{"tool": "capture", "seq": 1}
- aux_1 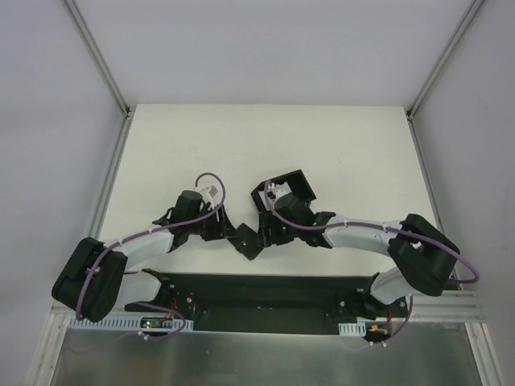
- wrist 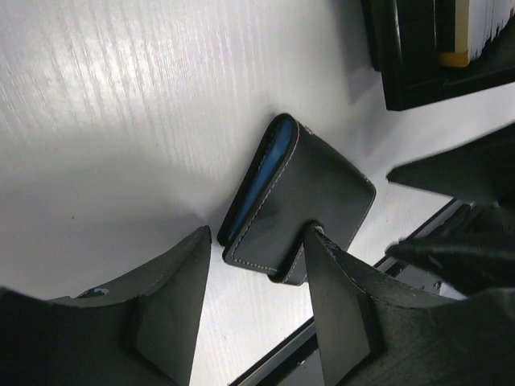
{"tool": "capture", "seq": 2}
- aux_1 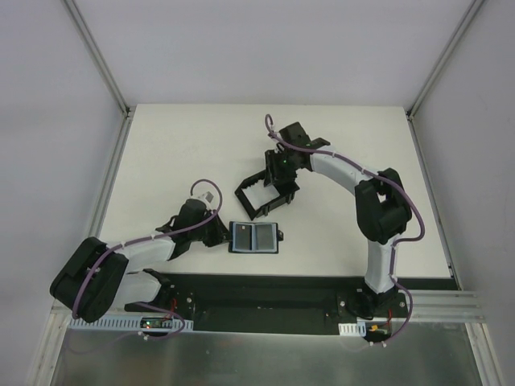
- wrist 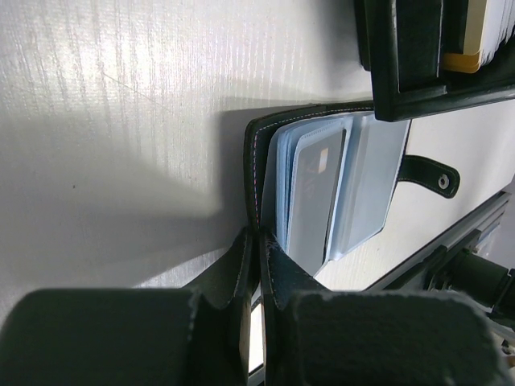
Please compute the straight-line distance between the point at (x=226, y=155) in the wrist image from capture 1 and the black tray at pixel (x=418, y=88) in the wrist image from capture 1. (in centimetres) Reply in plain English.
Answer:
~10.6 centimetres
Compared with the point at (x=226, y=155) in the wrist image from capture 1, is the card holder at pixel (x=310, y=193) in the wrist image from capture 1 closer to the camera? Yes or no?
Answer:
No
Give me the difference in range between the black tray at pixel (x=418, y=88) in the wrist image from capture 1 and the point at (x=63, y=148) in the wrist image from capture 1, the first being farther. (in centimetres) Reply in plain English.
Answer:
Approximately 6.1 centimetres.
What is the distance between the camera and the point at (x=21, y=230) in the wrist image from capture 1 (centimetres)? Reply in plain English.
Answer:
10.0 centimetres or so.
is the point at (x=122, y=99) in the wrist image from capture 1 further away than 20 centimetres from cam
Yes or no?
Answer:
No
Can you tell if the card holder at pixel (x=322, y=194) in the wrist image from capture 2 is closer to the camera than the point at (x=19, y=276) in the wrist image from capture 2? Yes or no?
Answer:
No
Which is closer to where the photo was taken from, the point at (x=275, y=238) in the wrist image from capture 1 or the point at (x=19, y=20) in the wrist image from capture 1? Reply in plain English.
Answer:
Looks like the point at (x=19, y=20) in the wrist image from capture 1.
